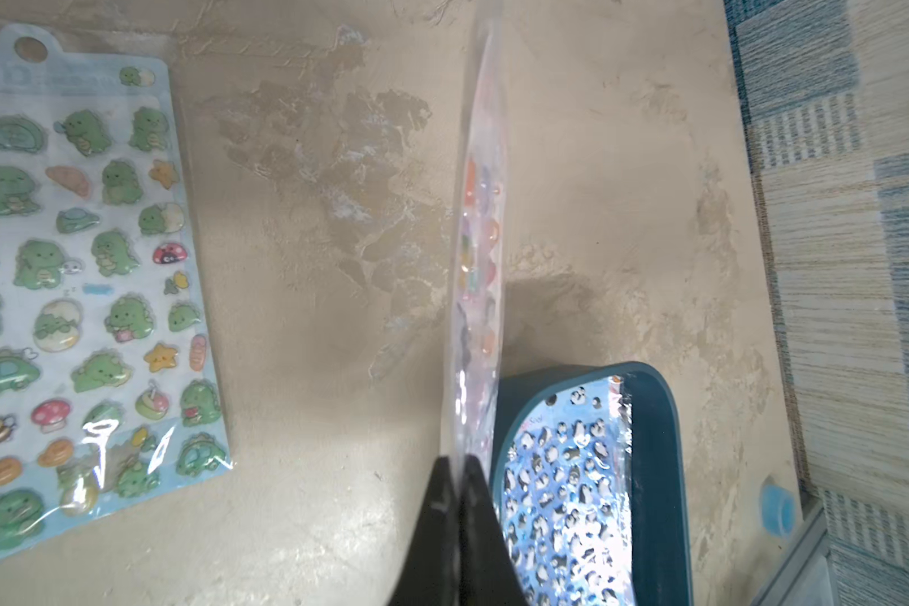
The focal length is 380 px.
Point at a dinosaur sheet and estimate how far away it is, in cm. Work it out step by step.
Position in the image: (68, 279)
Edges: (83, 53), (83, 523)
Size in the image = 523 − 53 = 470 px
Real size ≈ 19.2 cm
Distance = focal length × real size ÷ size in the image = 380 × 19.2 ÷ 470 = 15.5 cm
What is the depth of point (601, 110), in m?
0.348
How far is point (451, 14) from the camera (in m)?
0.272
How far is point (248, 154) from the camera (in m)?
0.201
